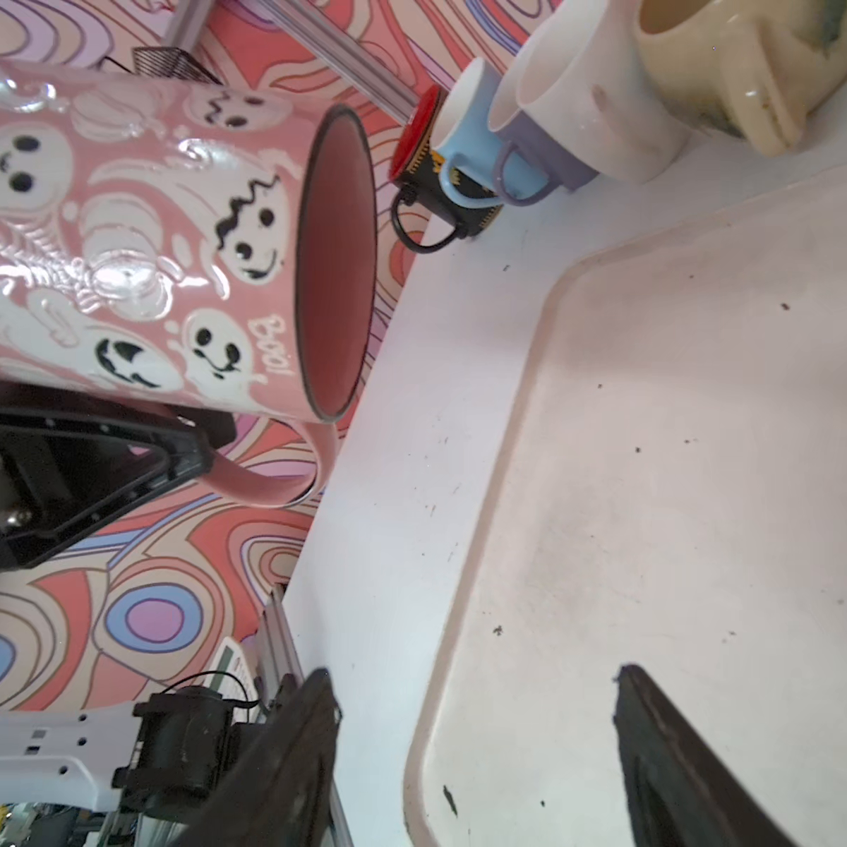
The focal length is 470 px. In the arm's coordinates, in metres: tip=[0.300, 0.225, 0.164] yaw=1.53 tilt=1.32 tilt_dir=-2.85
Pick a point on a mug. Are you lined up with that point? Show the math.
Mug: at (73, 235)
Going straight down, the gripper lands at: (793, 752)
Gap right in the picture: about -0.018 m
Gap up in the picture: about 0.080 m
Picture right, in the arm's axes = (cos(yaw), sin(yaw)) = (cos(1.53), sin(1.53)) = (0.041, 0.999)
Picture up, in the arm's axes = (-sin(yaw), cos(yaw)) = (-0.999, 0.041)
Move = gap right * picture right + gap up * picture up = -0.018 * (0.041, 0.999) + 0.080 * (-0.999, 0.041) = (-0.081, -0.015) m
New position = tip + move = (0.300, 0.225) + (-0.081, -0.015) = (0.219, 0.210) m
Length of the move = sqrt((-0.081)^2 + (-0.015)^2) = 0.082 m
Lined up (within 0.02 m)? 0.082 >= 0.02, so no
